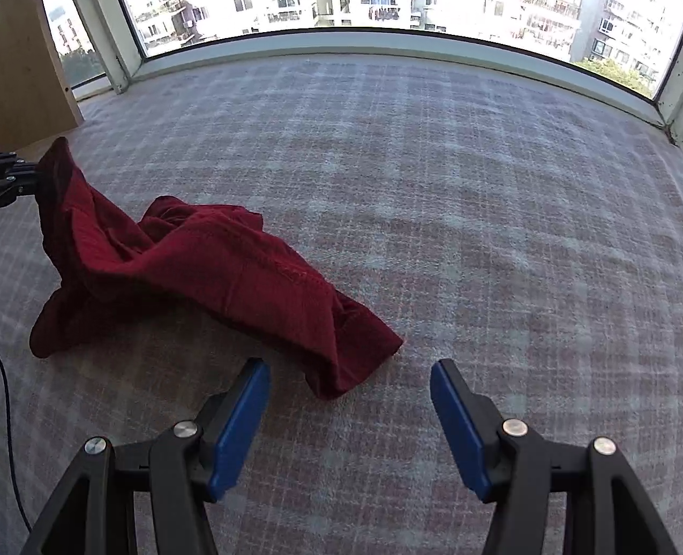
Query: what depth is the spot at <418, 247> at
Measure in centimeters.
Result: 20.5 cm.
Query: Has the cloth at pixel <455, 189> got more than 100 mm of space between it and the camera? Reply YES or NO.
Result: YES.
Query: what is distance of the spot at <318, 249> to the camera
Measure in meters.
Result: 0.210 m or so.
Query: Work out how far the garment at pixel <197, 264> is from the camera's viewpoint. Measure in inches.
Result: Its depth is about 5.1 in.
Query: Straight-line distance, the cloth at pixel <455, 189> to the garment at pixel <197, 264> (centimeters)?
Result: I get 18.3 cm.
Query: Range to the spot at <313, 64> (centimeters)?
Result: Looks like 34.2 cm.
